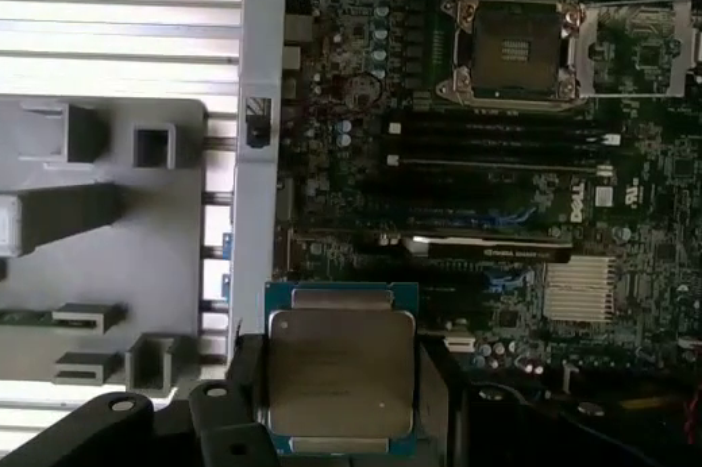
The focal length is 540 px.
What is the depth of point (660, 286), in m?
0.37
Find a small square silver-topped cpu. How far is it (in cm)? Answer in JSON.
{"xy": [339, 379], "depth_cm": 15.6}
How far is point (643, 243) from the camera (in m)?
0.37
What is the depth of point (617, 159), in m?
0.36
